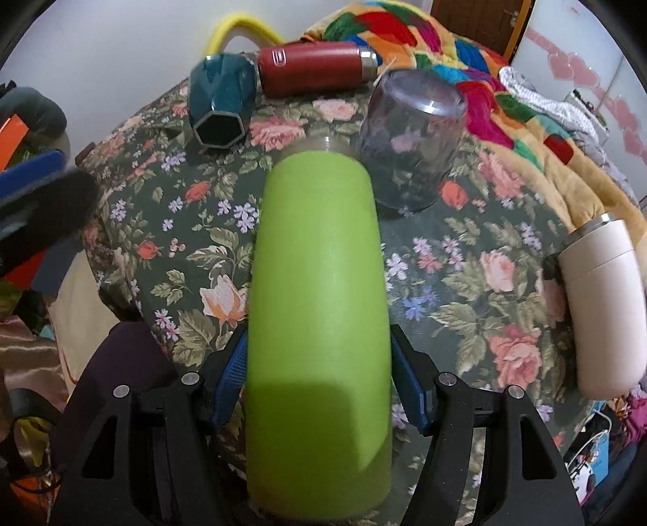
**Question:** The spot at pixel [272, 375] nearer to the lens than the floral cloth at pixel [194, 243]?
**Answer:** Yes.

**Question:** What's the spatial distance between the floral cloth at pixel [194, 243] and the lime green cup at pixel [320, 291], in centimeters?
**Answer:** About 12.8 centimeters apart.

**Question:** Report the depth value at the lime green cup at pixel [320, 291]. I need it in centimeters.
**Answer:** Estimated at 8.1 centimeters.

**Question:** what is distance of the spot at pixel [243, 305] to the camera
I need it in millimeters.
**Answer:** 150 millimeters or so.

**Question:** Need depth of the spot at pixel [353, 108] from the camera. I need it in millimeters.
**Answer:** Roughly 223 millimeters.

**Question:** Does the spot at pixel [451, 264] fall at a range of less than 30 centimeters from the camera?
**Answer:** Yes.

